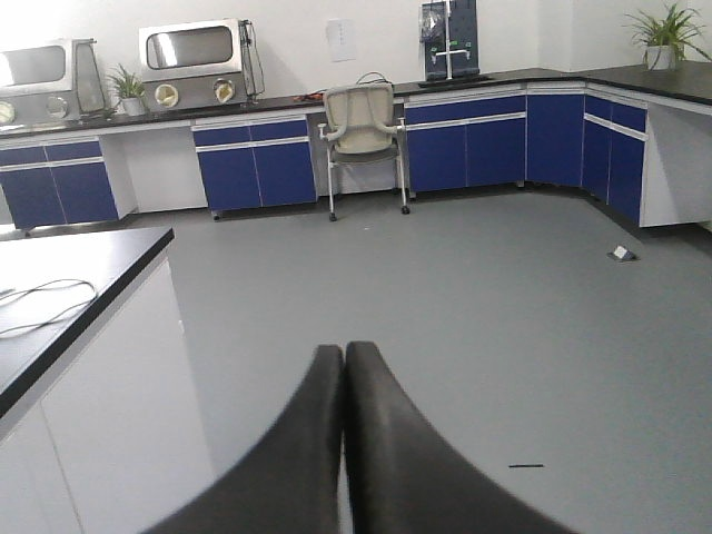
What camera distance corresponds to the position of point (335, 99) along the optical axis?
11.254 ft

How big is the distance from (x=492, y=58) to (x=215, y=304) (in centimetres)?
291.1

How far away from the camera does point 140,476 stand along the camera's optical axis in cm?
98.5

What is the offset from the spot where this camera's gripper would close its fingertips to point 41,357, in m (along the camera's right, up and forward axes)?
(-0.397, -0.122, 0.599)

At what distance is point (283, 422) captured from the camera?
8.4cm

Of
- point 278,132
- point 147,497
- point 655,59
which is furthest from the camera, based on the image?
point 278,132

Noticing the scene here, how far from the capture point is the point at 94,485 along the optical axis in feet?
2.734

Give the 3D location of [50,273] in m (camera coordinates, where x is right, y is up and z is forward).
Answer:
(-0.540, -0.058, 1.007)

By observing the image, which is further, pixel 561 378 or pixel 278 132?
pixel 278 132

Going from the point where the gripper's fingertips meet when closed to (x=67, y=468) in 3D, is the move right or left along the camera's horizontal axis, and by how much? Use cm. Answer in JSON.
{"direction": "left", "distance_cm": 39.1}

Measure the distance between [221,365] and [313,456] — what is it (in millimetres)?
2113

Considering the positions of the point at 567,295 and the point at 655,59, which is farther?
the point at 655,59

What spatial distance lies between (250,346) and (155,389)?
112.5 cm

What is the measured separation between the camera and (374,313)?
235.1 cm

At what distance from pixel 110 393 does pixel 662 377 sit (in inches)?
64.61

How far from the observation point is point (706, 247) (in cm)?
261.2

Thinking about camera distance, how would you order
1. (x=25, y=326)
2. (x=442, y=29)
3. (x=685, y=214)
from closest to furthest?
(x=25, y=326)
(x=685, y=214)
(x=442, y=29)

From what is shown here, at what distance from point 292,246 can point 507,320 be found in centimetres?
150.3

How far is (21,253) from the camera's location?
114.8 centimetres

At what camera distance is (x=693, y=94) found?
7.434 feet

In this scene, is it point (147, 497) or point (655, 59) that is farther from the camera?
point (655, 59)

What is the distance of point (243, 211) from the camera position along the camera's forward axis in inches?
164.23

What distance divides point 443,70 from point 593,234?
6.102ft

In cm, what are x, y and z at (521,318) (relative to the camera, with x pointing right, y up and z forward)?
(70.7, -30.8, 217.9)

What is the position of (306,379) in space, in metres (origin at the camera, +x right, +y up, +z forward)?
(-0.007, -0.025, 0.097)

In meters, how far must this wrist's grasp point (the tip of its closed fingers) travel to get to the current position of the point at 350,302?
2.374

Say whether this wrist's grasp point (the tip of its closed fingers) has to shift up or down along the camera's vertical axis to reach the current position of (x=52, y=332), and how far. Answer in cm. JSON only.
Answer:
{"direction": "down", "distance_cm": 9.8}
